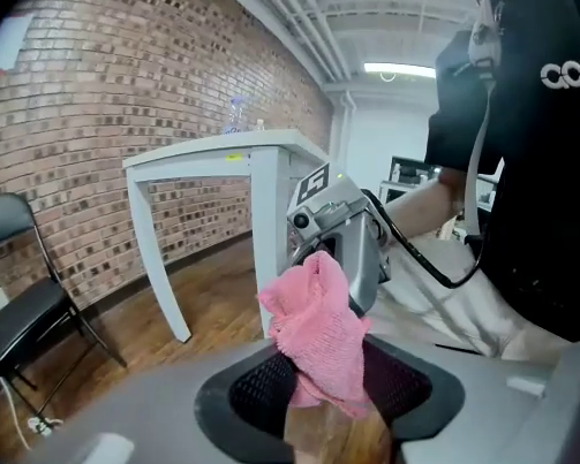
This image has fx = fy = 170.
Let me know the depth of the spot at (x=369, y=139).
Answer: 3.18m
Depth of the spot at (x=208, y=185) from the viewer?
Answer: 1.45m
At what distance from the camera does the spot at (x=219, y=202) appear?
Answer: 1.59m
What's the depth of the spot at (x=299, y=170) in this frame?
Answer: 0.39m
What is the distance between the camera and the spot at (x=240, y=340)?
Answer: 0.73m
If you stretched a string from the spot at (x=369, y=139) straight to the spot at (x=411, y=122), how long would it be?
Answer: 0.94m
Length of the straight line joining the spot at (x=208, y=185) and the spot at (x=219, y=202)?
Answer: 0.19m
